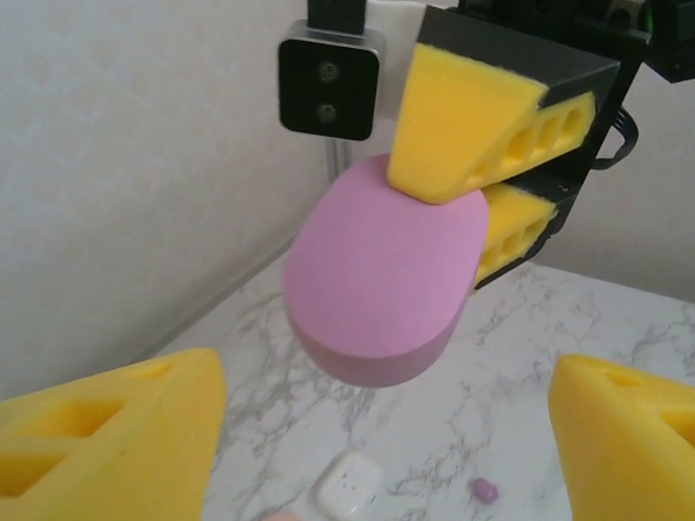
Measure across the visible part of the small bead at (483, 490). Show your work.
Actual size ≈ 2.6 cm
Edge pixels: (469, 482), (497, 498)
Size in pixels = √((497 − 469)² + (498 − 482)²) = 32 px
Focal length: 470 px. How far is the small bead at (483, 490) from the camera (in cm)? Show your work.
Depth = focal length × actual size / size in pixels = 470 × 2.6 / 32 = 38.2 cm
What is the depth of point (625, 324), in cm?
58.6
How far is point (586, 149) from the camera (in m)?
0.16
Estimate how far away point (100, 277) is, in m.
0.51
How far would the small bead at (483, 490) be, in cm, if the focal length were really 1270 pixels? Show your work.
Depth = focal length × actual size / size in pixels = 1270 × 2.6 / 32 = 103.2 cm
